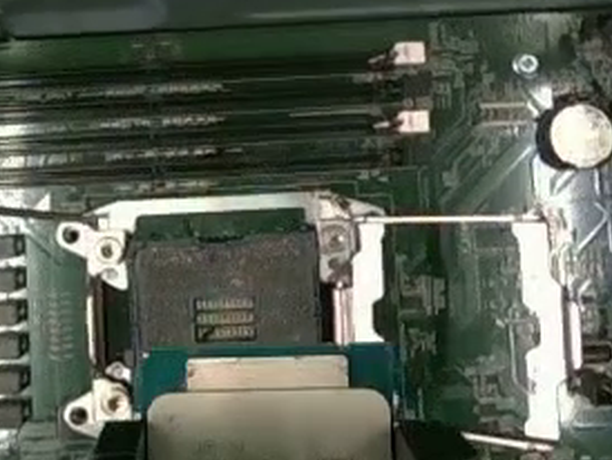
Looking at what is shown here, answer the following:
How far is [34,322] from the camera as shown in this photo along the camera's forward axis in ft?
0.90

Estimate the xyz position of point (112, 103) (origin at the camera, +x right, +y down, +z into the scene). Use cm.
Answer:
(-6.1, -4.0, 27.3)

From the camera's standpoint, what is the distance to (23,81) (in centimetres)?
27.0

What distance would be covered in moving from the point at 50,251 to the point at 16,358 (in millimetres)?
34

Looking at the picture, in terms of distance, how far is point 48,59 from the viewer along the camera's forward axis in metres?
0.27

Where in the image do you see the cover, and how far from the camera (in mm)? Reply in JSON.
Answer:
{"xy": [550, 322], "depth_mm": 247}

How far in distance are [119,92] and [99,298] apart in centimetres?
6.4

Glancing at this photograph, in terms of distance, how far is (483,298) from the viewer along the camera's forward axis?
0.29m

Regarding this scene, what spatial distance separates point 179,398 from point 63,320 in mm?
130

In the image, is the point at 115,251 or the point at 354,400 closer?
the point at 354,400

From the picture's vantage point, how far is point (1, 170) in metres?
0.27

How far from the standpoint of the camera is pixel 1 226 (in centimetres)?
27.3

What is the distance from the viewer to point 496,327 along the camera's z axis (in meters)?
0.29

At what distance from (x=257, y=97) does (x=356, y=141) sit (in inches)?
1.33

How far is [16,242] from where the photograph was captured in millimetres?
271

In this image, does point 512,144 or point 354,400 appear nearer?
point 354,400

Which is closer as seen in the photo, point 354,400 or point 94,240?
point 354,400

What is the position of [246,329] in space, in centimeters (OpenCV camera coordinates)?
(-1.9, 3.0, 27.7)
